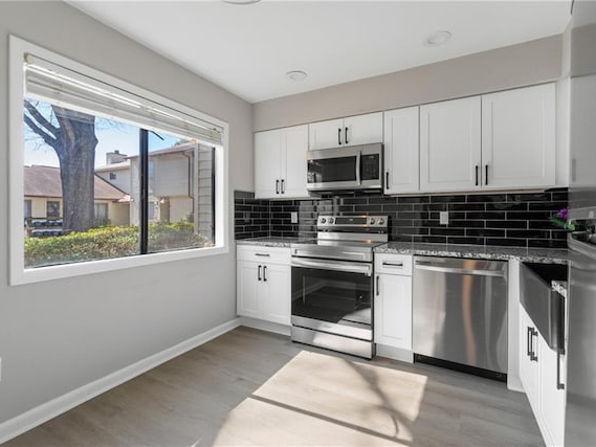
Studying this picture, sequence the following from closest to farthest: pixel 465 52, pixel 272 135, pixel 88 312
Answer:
pixel 88 312 → pixel 465 52 → pixel 272 135

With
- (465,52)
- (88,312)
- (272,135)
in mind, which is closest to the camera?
(88,312)

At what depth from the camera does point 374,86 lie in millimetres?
2851

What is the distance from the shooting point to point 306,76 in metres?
2.85

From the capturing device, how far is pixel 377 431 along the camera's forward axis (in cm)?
167

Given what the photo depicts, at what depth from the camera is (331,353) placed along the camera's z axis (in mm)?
2676

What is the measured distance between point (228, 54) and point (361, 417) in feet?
9.19

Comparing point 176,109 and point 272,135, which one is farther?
point 272,135

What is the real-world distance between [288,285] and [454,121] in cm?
211

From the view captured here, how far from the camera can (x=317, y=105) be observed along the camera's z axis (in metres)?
3.14

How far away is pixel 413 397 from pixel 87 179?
2.71m

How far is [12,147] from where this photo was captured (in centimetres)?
165

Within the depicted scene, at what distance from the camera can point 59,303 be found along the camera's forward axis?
73.1 inches

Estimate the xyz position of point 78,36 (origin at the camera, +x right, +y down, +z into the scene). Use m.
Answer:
(-1.40, -1.19, 1.93)

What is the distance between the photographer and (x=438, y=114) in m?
2.59

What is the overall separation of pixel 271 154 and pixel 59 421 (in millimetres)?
2799

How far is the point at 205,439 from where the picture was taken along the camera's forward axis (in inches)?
64.4

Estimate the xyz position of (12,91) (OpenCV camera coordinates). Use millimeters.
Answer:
(-1542, -712, 1650)

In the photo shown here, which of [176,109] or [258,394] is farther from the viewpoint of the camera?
[176,109]

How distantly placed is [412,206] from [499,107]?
42.8 inches

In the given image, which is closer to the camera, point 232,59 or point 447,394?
point 447,394

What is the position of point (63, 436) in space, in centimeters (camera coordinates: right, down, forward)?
(-127, 115, 165)

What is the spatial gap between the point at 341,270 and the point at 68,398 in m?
2.08
